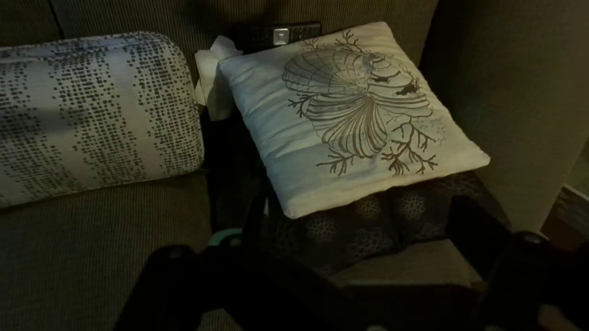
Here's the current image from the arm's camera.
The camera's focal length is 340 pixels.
Less than 1.5 m between the lens and the square dark-brown flowered cloth pillow near (x=375, y=225)? Answer: yep
How far is the spot at pixel (x=114, y=226) from where the picture was taken? Use metres. Number only. Answer: 0.649
Estimate how far the square cream embroidered cloth pillow near (x=349, y=124) lies from the spot at pixel (x=143, y=240) in the physical scene. Use metres. Number only. Answer: 0.446
If you stretched a string from the spot at pixel (x=2, y=39) straight to the spot at pixel (x=29, y=274), how long would it be? Use metres. Number only. Answer: 0.419
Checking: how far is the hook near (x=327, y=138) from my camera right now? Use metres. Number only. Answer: not in view
